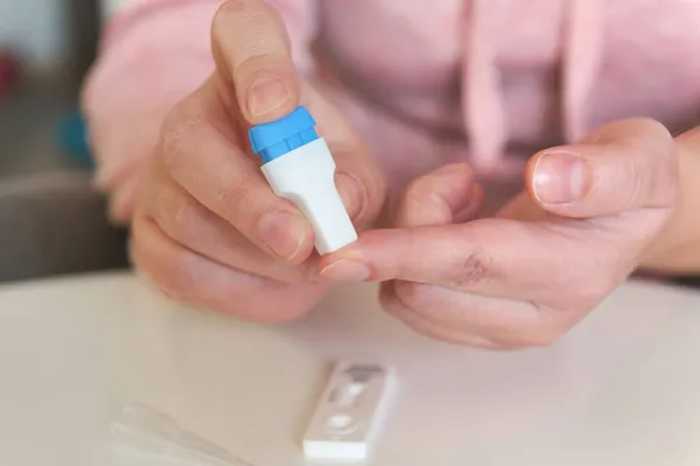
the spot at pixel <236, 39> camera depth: 36.6 centimetres
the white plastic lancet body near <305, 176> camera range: 33.7 centimetres
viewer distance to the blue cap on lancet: 33.3 centimetres
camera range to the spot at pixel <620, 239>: 37.0 centimetres
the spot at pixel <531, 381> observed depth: 38.7 centimetres
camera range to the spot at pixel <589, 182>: 34.3 centimetres
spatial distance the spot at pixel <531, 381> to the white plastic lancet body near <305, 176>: 9.6 centimetres
